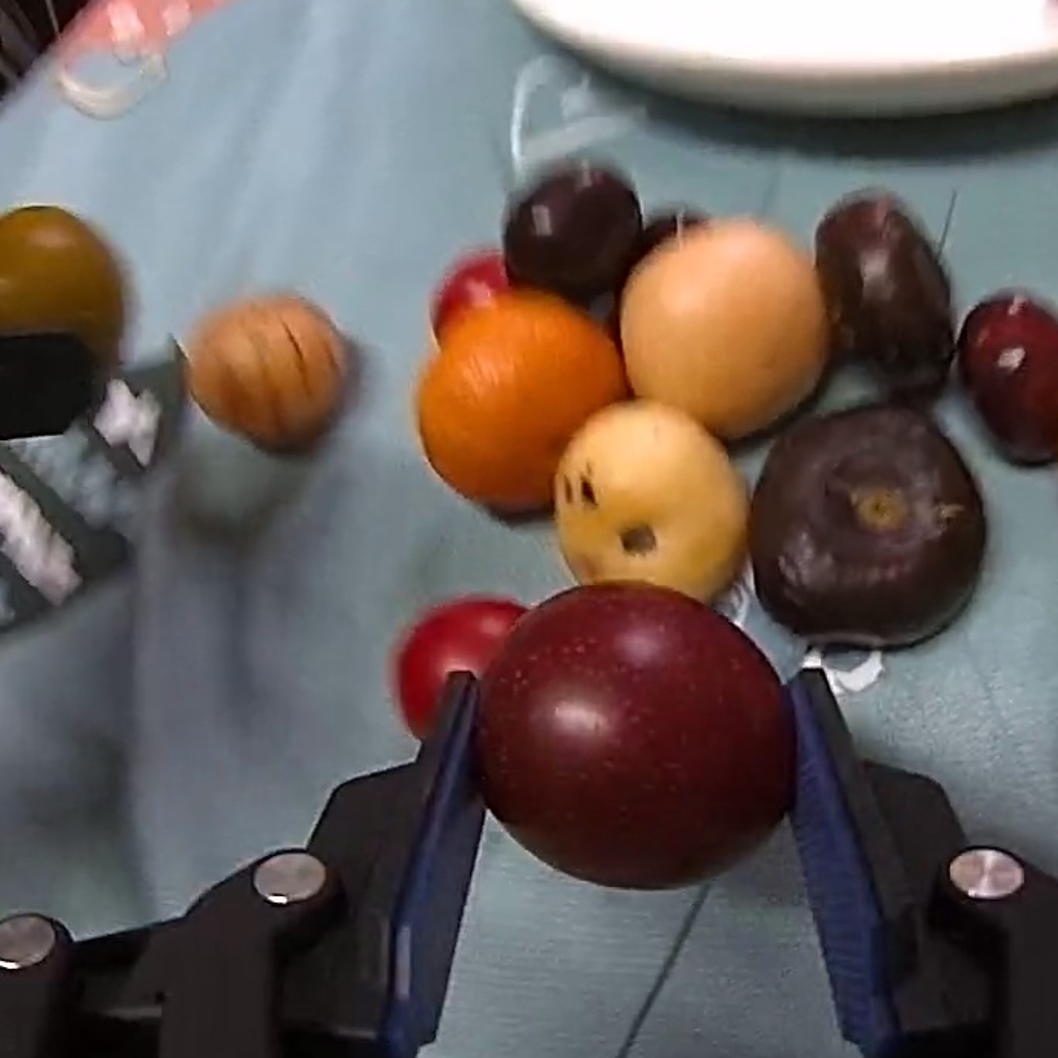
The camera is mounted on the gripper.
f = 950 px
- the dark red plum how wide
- 3.5 centimetres
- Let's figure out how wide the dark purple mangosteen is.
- 4.4 centimetres
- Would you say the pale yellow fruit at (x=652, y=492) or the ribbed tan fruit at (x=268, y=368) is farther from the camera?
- the ribbed tan fruit
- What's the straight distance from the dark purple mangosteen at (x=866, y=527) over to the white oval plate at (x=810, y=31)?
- 17.2 centimetres
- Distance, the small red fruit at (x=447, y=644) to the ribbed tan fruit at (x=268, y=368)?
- 9.2 centimetres
